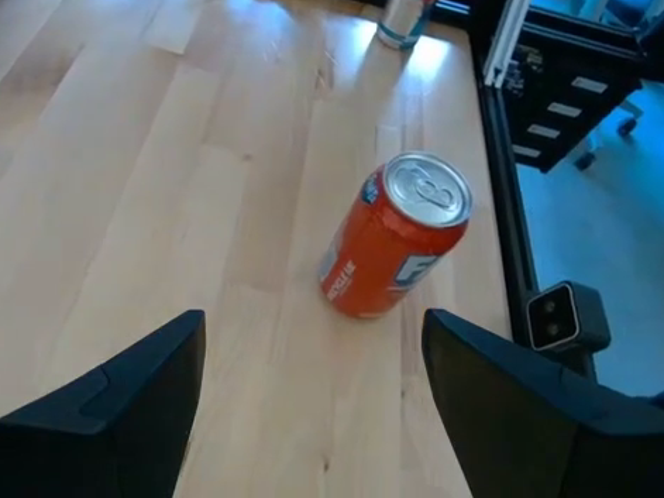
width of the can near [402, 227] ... 6 centimetres.
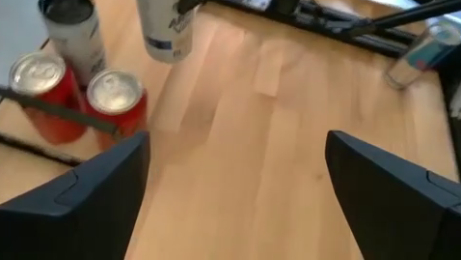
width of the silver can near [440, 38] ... 5 centimetres.
